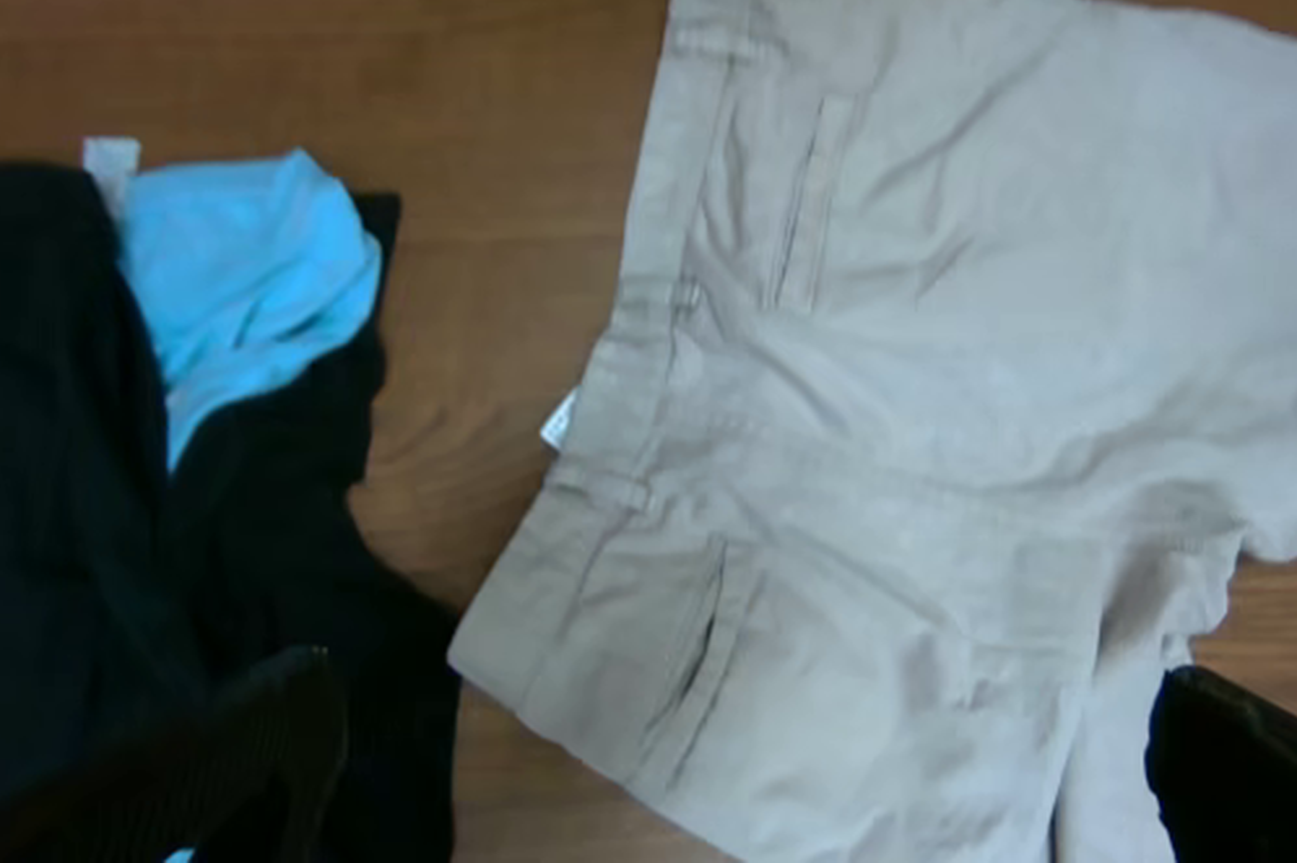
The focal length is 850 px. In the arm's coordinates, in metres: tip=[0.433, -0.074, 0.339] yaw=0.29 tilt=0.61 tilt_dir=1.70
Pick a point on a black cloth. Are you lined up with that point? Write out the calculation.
Black cloth: at (120, 578)
Going straight down, the gripper lands at: (673, 565)
Error right in the picture ≈ -0.233 m
Error up in the picture ≈ -0.007 m
Picture right, in the arm's axes = (cos(yaw), sin(yaw)) = (cos(0.29), sin(0.29)) = (0.958, 0.286)
Picture up, in the arm's axes = (-sin(yaw), cos(yaw)) = (-0.286, 0.958)
Move = error right × picture right + error up × picture up = -0.233 × (0.958, 0.286) + (-0.007) × (-0.286, 0.958) = (-0.221, -0.073) m
Goal = tip + move = (0.433, -0.074) + (-0.221, -0.073) = (0.212, -0.147) m
Distance to move = √((-0.221)² + (-0.073)²) = 0.233 m
Lined up (within 0.02 m)? 0.233 ≥ 0.02, so no
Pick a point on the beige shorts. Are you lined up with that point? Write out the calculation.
Beige shorts: at (1092, 315)
Going straight down, the gripper lands at: (673, 565)
Error right in the picture ≈ 0.230 m
Error up in the picture ≈ 0.138 m
Picture right, in the arm's axes = (cos(yaw), sin(yaw)) = (cos(0.29), sin(0.29)) = (0.958, 0.286)
Picture up, in the arm's axes = (-sin(yaw), cos(yaw)) = (-0.286, 0.958)
Move = error right × picture right + error up × picture up = 0.230 × (0.958, 0.286) + 0.138 × (-0.286, 0.958) = (0.181, 0.198) m
Goal = tip + move = (0.433, -0.074) + (0.181, 0.198) = (0.614, 0.124) m
Distance to move = √(0.181² + 0.198²) = 0.268 m
Lined up (within 0.02 m)? 0.268 ≥ 0.02, so no
